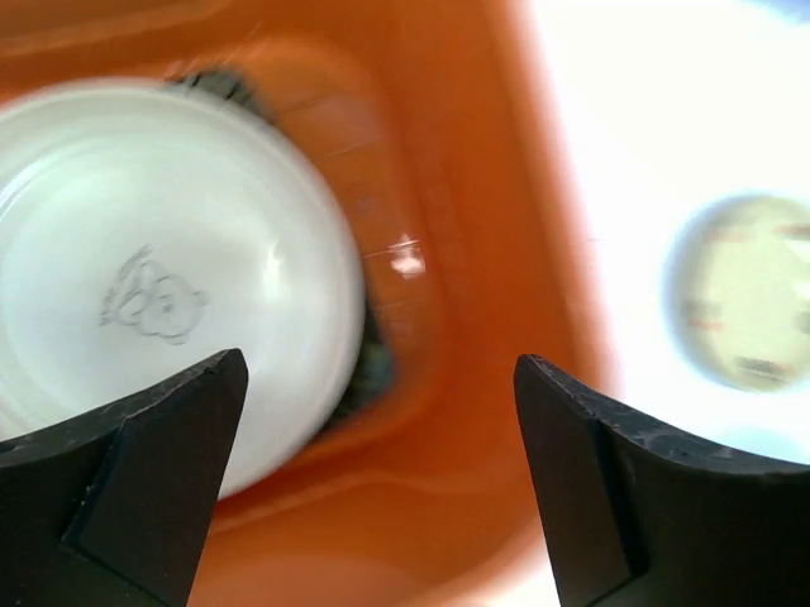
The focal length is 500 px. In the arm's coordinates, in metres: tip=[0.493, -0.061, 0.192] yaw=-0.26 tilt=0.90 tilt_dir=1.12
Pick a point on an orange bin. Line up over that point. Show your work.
Orange bin: pixel (406, 98)
Going straight down, the gripper lands at: (340, 341)
Error right in the picture ≈ 0.033 m
Error up in the picture ≈ 0.122 m
Picture right, in the arm's axes = (cos(yaw), sin(yaw)) = (cos(-0.26), sin(-0.26)) = (0.966, -0.257)
Picture up, in the arm's axes = (-sin(yaw), cos(yaw)) = (0.257, 0.966)
Move = error right · picture right + error up · picture up = 0.033 · (0.966, -0.257) + 0.122 · (0.257, 0.966) = (0.063, 0.109) m
Goal = tip + move = (0.493, -0.061) + (0.063, 0.109) = (0.556, 0.048) m
Length of the move = √(0.063² + 0.109²) = 0.126 m
Lined up before moving (within 0.02 m)? 0.126 ≥ 0.02, so no
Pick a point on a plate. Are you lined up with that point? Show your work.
Plate: pixel (172, 237)
Going straight down, the gripper lands at: (340, 341)
Error right in the picture ≈ -0.077 m
Error up in the picture ≈ 0.049 m
Picture right, in the arm's axes = (cos(yaw), sin(yaw)) = (cos(-0.26), sin(-0.26)) = (0.966, -0.257)
Picture up, in the arm's axes = (-sin(yaw), cos(yaw)) = (0.257, 0.966)
Move = error right · picture right + error up · picture up = -0.077 · (0.966, -0.257) + 0.049 · (0.257, 0.966) = (-0.062, 0.067) m
Goal = tip + move = (0.493, -0.061) + (-0.062, 0.067) = (0.431, 0.006) m
Length of the move = √((-0.062)² + 0.067²) = 0.091 m
Lined up (within 0.02 m)? 0.091 ≥ 0.02, so no
